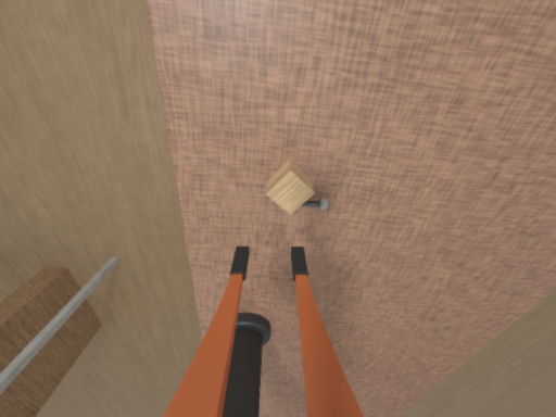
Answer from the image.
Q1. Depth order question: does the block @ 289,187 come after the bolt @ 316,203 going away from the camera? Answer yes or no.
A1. no

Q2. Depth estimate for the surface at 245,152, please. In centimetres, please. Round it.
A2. Roughly 22 cm from the viewpoint.

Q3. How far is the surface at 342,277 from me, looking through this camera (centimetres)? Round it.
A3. It's about 32 cm away.

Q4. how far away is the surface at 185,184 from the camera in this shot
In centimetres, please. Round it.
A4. Looks like 24 cm.

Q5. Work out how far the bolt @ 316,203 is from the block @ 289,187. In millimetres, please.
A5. Straight line: 54 mm.

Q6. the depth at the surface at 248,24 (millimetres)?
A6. About 164 mm.

